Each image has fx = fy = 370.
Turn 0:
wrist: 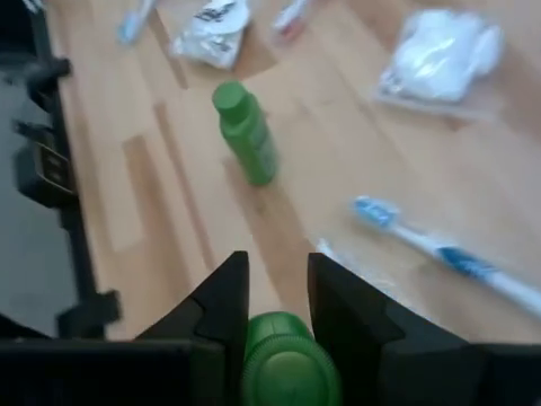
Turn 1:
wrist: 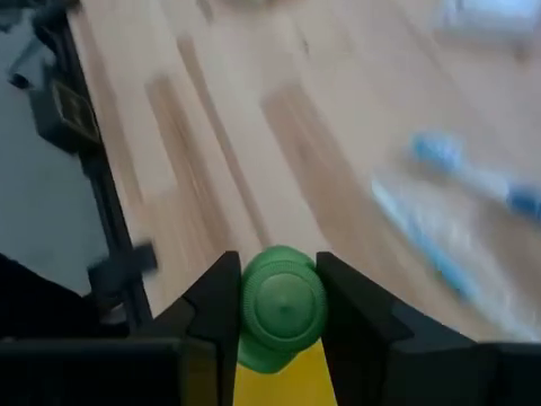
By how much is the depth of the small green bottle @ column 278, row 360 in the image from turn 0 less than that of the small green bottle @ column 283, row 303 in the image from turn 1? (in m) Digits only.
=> 0.022
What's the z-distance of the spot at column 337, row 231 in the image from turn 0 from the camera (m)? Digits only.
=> 0.288
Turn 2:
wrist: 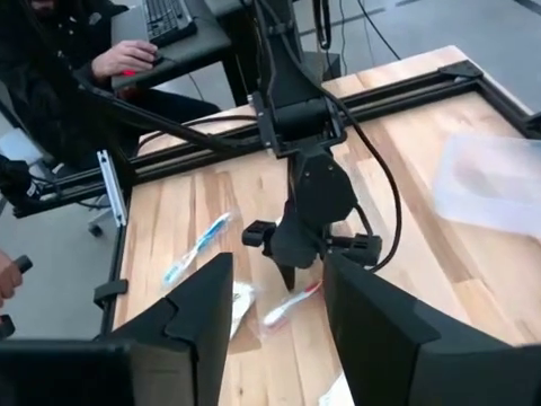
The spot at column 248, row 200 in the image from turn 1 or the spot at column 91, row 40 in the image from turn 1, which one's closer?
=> spot at column 248, row 200 in the image from turn 1
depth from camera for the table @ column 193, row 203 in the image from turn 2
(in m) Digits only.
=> 0.703
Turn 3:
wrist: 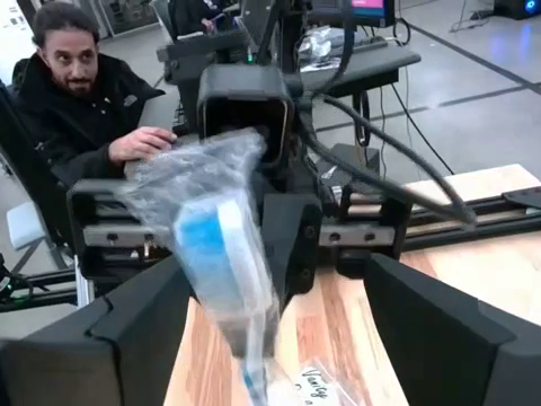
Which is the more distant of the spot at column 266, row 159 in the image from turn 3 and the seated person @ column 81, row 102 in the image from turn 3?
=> seated person @ column 81, row 102 in the image from turn 3
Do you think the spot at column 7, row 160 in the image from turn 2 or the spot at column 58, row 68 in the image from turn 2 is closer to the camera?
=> spot at column 58, row 68 in the image from turn 2
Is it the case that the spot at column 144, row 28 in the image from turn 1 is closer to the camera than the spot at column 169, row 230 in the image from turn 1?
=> No.
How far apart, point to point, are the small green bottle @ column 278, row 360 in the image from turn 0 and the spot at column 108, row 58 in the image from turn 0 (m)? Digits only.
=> 0.446
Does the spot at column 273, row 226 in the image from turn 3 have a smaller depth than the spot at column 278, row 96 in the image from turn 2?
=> Yes.
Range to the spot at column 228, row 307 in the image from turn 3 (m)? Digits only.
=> 0.107
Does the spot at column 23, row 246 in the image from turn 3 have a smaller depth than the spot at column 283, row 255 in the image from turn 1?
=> No.
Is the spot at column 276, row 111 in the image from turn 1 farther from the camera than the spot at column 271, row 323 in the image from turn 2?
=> No.
